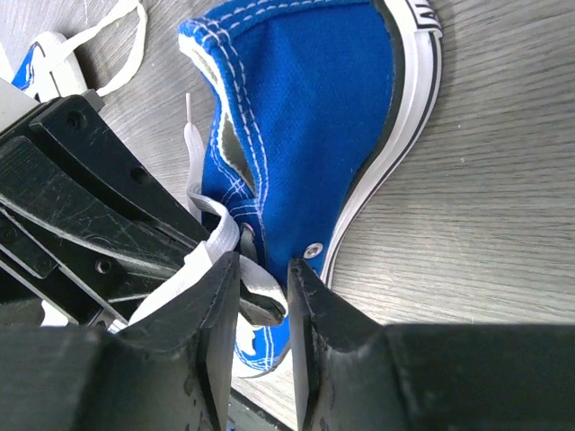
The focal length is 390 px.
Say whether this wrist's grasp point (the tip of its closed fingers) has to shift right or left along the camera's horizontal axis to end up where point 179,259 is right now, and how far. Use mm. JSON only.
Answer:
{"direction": "left", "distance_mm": 33}

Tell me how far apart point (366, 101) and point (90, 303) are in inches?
6.15

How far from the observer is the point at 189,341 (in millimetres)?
64

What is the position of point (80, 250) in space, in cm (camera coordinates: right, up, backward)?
(-8.7, -1.5, -15.9)

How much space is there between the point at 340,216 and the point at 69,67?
30.6 cm

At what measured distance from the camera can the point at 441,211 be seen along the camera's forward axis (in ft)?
0.490

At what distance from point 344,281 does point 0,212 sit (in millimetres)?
156

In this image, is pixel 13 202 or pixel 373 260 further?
pixel 373 260

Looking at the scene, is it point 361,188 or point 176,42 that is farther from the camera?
point 176,42

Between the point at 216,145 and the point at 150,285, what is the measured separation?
0.071 m

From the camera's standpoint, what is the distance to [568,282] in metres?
0.126

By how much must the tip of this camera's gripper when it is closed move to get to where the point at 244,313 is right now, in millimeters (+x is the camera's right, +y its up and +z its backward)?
(-8, -23, -11)

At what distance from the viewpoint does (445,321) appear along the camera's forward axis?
0.547ft

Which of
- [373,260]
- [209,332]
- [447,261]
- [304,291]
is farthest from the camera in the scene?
[373,260]

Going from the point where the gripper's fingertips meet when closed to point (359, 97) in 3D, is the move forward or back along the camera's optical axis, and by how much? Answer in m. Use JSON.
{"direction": "back", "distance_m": 0.040}

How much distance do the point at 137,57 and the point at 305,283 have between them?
0.243m

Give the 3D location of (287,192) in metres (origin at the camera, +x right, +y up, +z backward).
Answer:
(0.000, 0.007, -0.120)

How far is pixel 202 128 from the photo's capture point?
253mm

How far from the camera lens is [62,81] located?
0.333 meters

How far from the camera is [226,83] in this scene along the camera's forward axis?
8.9 centimetres

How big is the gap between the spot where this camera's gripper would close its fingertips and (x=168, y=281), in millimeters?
39

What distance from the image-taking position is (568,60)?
0.106m

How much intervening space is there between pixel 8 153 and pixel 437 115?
6.04 inches

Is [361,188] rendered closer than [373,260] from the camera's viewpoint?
Yes

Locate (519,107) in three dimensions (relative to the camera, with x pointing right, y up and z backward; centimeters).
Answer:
(6.9, 3.2, -11.8)

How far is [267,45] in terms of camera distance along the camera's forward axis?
9.1 centimetres

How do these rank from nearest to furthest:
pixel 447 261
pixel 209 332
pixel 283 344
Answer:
pixel 209 332
pixel 447 261
pixel 283 344
